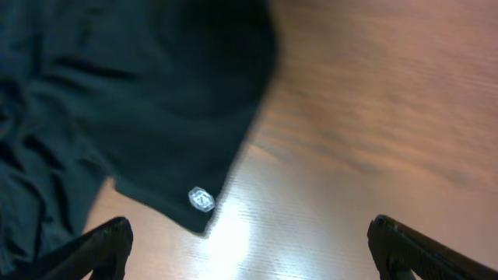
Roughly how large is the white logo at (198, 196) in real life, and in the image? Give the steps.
Actual size ≈ 2.8 cm
Edge pixels: (191, 190), (211, 209)
Apparent size = √((211 − 191)² + (209 − 190)²) = 28 px
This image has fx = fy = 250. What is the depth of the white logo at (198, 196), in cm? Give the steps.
Distance from the camera = focal length × actual size / apparent size = 250 × 2.8 / 28 = 25.0 cm
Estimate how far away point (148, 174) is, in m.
0.229
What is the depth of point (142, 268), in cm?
25.6
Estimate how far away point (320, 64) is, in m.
0.229
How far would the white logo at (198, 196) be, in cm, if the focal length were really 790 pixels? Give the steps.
Distance from the camera = focal length × actual size / apparent size = 790 × 2.8 / 28 = 79.0 cm
